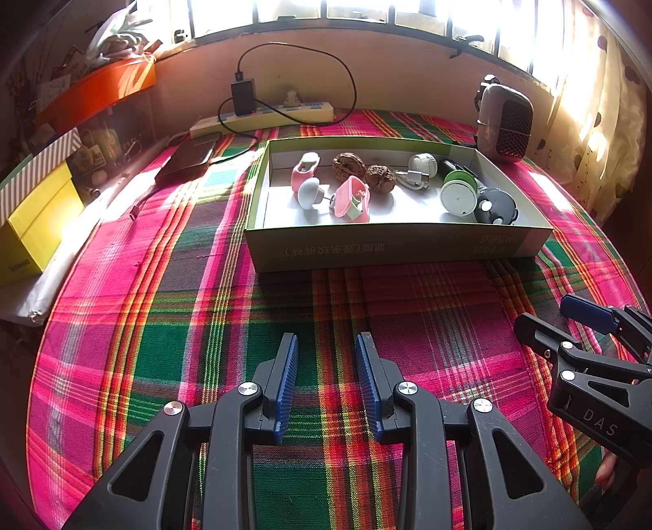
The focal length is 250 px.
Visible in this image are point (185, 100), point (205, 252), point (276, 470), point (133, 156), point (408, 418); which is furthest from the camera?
point (185, 100)

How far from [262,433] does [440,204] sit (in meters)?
0.226

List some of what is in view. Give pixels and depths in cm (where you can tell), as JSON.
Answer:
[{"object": "shallow green-and-white cardboard box", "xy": [390, 247], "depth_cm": 14.9}, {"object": "power strip", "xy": [265, 117], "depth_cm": 35.5}, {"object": "white-and-green spool", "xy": [459, 195], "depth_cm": 18.5}, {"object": "orange box", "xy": [98, 90]}, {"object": "white cable plug", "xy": [415, 177]}, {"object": "small heater", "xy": [503, 120], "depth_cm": 24.9}]

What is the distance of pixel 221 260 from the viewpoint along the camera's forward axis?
0.553ft

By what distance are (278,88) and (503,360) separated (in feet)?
1.881

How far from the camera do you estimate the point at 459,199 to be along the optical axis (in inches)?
7.37

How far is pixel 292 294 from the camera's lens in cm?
15.0

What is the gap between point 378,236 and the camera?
141 mm

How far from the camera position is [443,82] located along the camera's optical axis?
400mm

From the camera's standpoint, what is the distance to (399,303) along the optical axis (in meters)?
0.145

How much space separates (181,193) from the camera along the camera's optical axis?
0.757 feet

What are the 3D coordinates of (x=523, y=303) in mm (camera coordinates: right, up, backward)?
(145, -19, -143)

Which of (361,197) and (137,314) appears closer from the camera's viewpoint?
(137,314)

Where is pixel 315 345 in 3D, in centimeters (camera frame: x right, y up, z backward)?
(-0.5, -3.6, -12.9)

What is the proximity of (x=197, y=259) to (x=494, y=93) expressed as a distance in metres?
0.433

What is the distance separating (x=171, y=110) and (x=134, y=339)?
544mm

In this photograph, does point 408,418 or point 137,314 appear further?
point 137,314

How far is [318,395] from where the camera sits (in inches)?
4.43
